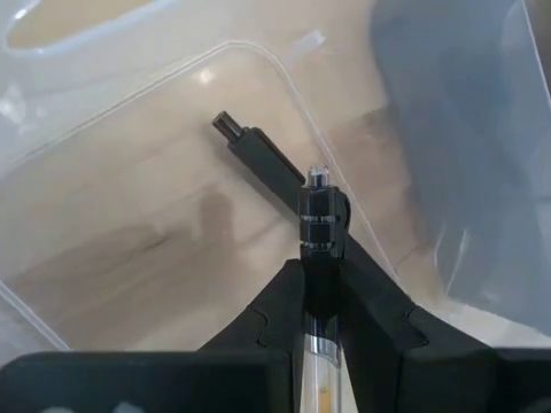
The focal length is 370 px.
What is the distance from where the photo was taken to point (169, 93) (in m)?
0.125

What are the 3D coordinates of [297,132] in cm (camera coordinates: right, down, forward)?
(0.9, -3.1, 15.4)

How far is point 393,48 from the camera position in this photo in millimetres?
183

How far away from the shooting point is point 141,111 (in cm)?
12.0

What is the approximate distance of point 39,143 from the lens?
4.12 inches

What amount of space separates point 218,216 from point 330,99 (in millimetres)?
74

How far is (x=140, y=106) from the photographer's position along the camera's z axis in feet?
0.393

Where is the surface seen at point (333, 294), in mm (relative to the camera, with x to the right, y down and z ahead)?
(15, 23, 99)

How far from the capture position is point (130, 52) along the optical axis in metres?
0.118

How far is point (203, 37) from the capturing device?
0.433 feet

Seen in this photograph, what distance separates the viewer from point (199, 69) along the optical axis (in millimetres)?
131

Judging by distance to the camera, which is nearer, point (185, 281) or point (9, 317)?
point (9, 317)

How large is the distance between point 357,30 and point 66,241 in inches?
5.99

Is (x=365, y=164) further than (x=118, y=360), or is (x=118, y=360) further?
(x=365, y=164)

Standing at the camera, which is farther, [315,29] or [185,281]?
[315,29]

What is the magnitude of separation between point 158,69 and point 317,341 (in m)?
0.098

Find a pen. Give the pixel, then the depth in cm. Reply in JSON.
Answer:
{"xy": [319, 234], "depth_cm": 10.0}
